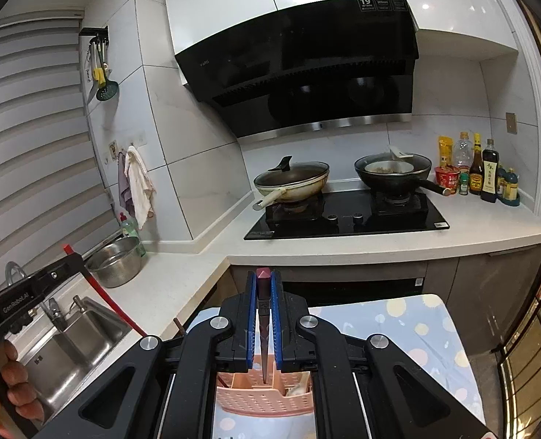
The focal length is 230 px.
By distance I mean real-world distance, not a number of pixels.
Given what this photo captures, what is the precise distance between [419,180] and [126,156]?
1.017 m

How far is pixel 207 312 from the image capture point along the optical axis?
588mm

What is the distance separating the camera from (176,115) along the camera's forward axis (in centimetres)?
76.2

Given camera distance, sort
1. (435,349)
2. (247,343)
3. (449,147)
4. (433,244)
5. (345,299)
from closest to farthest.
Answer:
(247,343) → (435,349) → (433,244) → (345,299) → (449,147)

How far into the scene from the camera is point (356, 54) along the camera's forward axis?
578 millimetres

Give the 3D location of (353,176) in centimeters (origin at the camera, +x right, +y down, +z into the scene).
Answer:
(42.4, -21.8, 109.8)

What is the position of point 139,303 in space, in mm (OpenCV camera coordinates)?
(-414, 268, 600)

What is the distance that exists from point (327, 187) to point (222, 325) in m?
1.128

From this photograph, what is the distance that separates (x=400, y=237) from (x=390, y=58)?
2.017 ft

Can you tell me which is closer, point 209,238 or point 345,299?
point 345,299

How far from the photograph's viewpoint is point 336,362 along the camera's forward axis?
55 mm

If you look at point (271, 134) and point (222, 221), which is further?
point (271, 134)

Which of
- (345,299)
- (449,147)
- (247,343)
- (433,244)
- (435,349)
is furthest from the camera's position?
(449,147)

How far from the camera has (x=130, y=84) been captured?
61.9 centimetres

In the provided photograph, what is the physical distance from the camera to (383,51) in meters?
0.537

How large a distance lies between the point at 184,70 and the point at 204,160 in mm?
408

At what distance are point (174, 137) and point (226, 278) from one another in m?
0.555

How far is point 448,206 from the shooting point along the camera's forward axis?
0.709 metres

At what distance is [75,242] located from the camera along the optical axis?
0.724 m

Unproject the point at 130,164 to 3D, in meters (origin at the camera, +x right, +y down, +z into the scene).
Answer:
(-0.524, -0.209, 0.718)

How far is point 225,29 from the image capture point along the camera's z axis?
1.923 feet

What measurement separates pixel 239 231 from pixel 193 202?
0.742 ft

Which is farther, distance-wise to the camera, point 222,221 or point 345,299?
point 222,221
